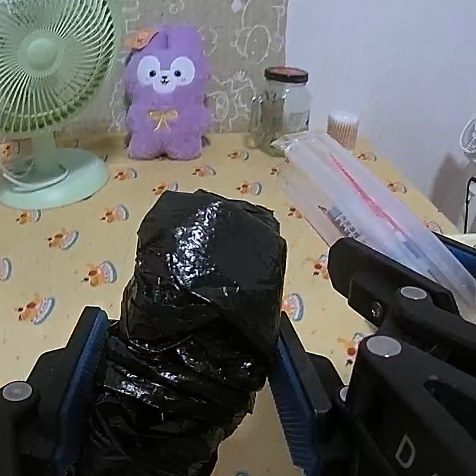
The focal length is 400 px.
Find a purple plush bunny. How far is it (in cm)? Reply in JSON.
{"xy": [164, 74], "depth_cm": 58.6}
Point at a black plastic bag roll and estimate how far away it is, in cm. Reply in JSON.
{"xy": [193, 338], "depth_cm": 9.1}
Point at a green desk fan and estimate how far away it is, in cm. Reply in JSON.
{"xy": [29, 37], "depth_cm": 35.8}
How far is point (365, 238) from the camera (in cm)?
11.7
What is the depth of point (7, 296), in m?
0.362
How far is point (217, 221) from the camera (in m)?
0.097
